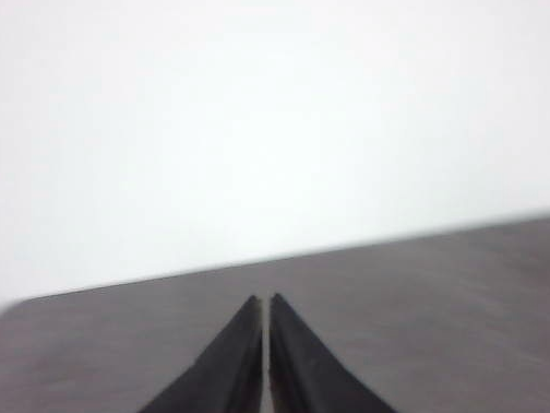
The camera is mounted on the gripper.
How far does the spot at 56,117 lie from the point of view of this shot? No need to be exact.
66 centimeters.
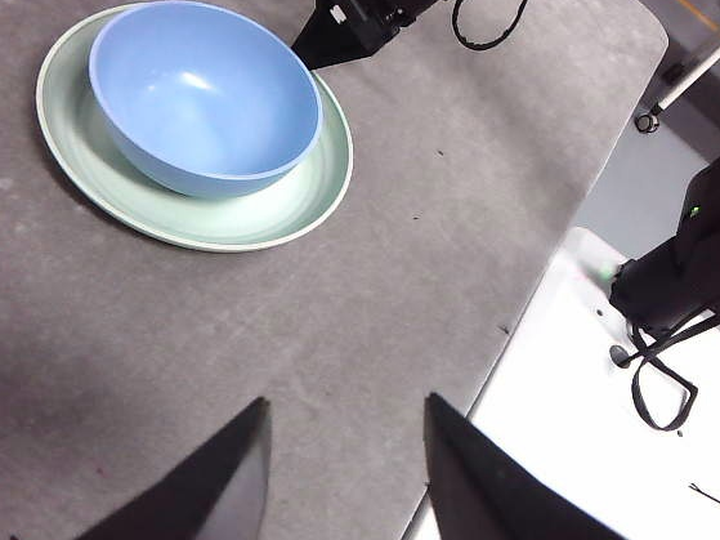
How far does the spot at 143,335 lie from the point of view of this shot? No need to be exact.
32 centimeters.
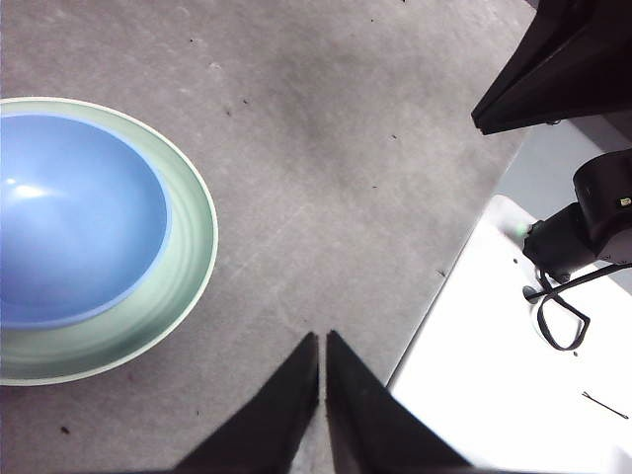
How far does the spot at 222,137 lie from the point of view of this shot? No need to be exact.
39 centimeters.
